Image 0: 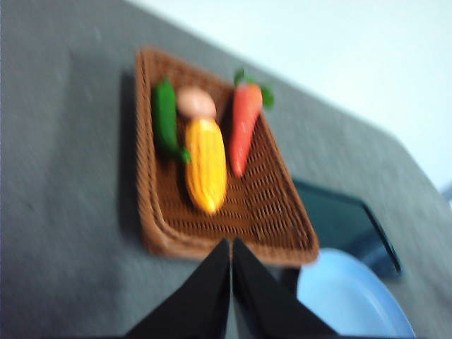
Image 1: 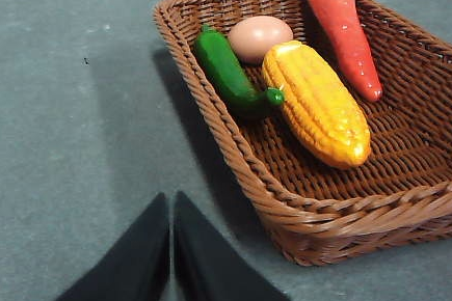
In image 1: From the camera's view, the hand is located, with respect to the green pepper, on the left.
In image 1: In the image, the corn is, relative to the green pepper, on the right.
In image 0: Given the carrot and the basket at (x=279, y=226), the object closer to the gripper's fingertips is the basket.
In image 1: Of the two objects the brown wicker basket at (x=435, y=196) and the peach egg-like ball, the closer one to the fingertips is the brown wicker basket.
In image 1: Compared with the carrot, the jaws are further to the left in the image.
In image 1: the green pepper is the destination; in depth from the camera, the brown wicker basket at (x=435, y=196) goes farther
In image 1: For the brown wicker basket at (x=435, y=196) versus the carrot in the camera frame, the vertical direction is down.
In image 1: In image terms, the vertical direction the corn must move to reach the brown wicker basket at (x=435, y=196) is down.
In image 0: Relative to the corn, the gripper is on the right.
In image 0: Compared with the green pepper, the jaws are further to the right in the image.
